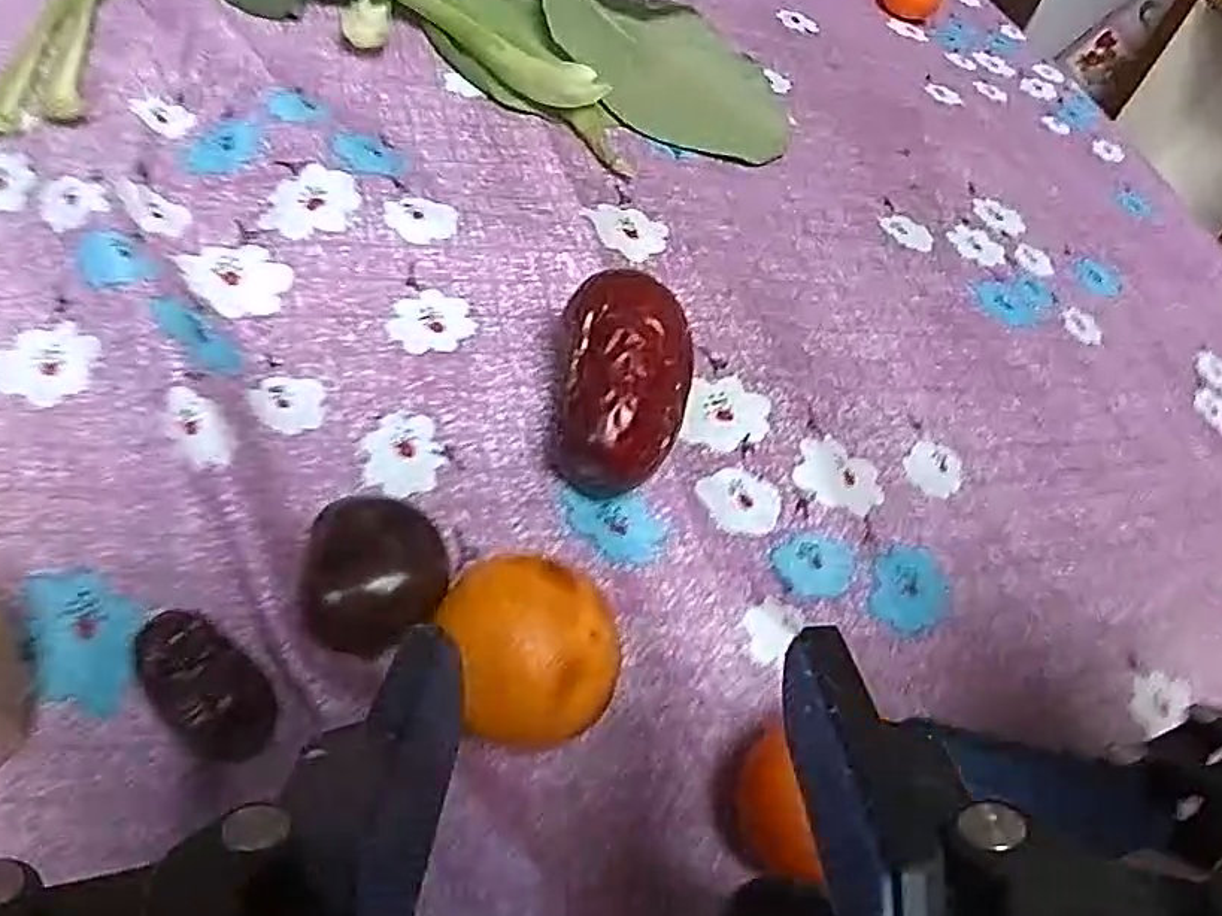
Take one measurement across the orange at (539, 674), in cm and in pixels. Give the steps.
Actual span: about 3.2 cm
Edges: (507, 555), (559, 744)
Apparent span = sqrt((559 - 507)^2 + (744 - 555)^2) = 196 px
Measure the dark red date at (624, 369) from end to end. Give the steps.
Actual span: about 4.9 cm
Edges: (617, 493), (631, 269)
Apparent span = sqrt((631 - 617)^2 + (493 - 269)^2) = 224 px
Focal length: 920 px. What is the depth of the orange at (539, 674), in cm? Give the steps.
Distance = focal length * actual span / apparent span = 920 * 3.2 / 196 = 15.0 cm
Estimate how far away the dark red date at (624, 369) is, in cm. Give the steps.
Distance = focal length * actual span / apparent span = 920 * 4.9 / 224 = 20.1 cm
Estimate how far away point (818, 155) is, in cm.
32.2
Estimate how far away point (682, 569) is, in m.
0.188
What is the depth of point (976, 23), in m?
0.503
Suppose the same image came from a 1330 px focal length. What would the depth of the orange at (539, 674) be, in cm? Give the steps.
Distance = focal length * actual span / apparent span = 1330 * 3.2 / 196 = 21.7 cm
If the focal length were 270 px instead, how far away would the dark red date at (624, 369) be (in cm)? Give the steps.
Distance = focal length * actual span / apparent span = 270 * 4.9 / 224 = 5.9 cm
